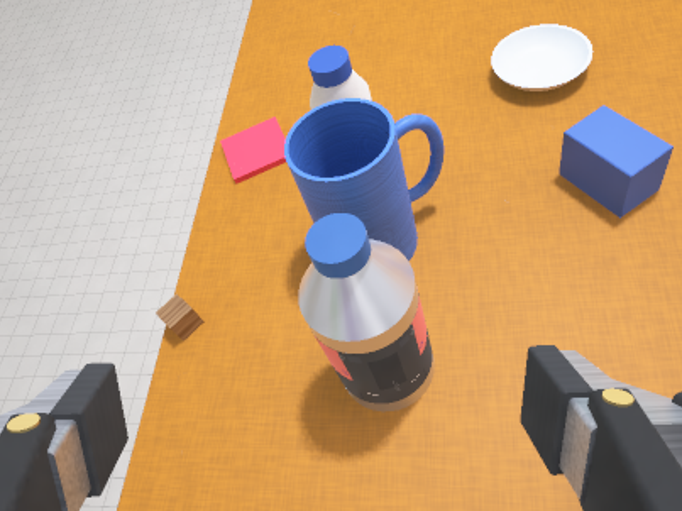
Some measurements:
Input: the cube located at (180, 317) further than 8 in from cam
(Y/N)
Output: Y
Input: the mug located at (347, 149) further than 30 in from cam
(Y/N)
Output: N
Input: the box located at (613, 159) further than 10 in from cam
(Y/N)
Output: Y
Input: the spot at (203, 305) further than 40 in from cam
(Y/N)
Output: N
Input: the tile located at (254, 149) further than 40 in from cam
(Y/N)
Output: N
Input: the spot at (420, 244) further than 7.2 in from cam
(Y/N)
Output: Y
